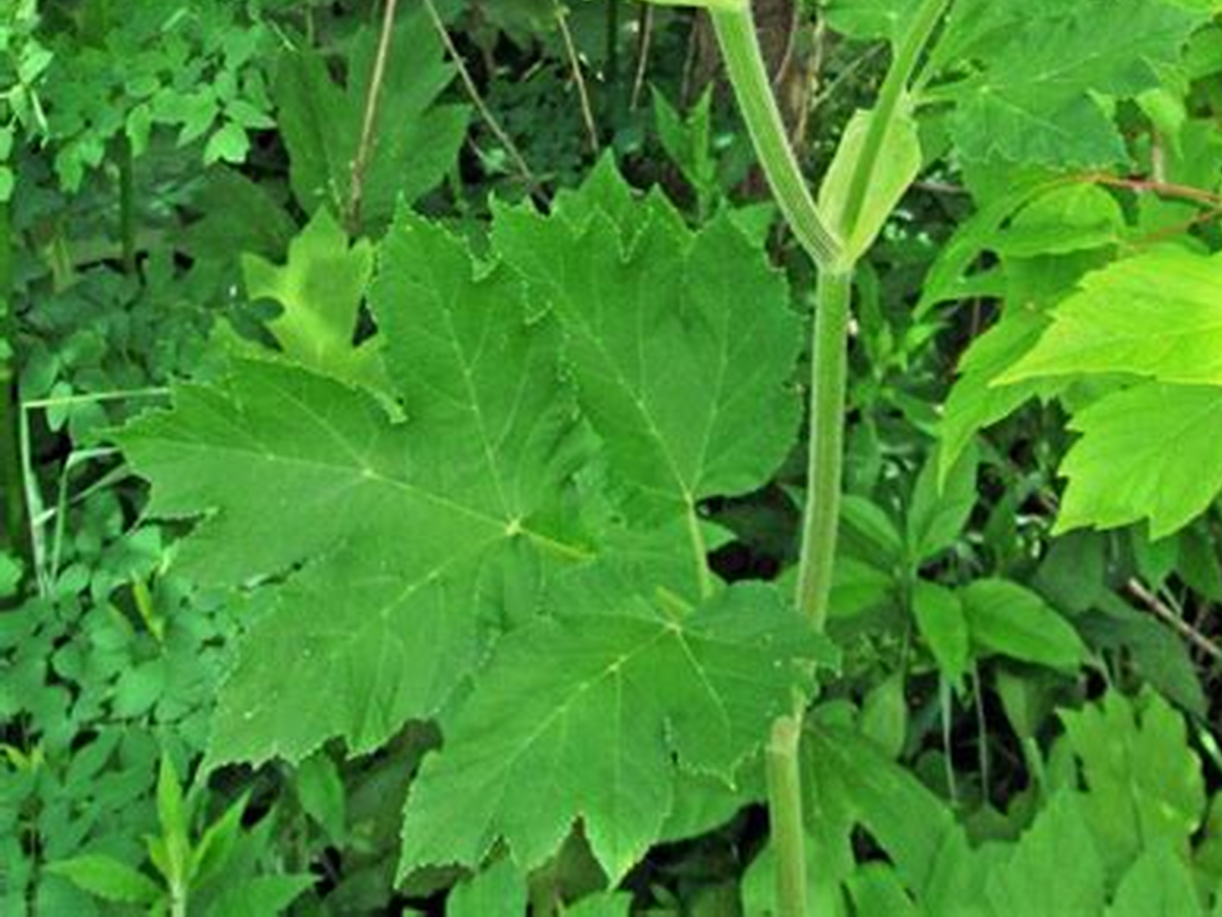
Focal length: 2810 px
**How much distance separates the camera from the hairy stem at [940, 7] in inches? A rough figure will do. Number only.**
27

**Would you say the surface at [732, 1] lies more than 10 inches from where the camera is? (Y/N)**
Y.

**What's the as-the-crow-flies distance from the hairy stem at [940, 7] to the large lobed green leaf at [508, 524] in inches? A rough figure will do. Number only.**
6

**Now find how far the surface at [713, 417] is from the surface at [599, 423]. In inches, please. A rough figure will do. Number only.**
1

**What depth would a depth sensor at the camera report for the large lobed green leaf at [508, 524] in inches? A rough figure will do. Number only.**
27

**Estimate, in the real 3D scene, the distance from the surface at [184, 426] to the surface at [732, 1]. In inches, please. A rough figure will do. Number only.**
6

**From the camera, how far is the surface at [713, 417] in inches? A rough figure will do. Number only.**
28

**How far does the camera sit from the surface at [599, 423] in inches? A rough figure will do. Number only.**
28

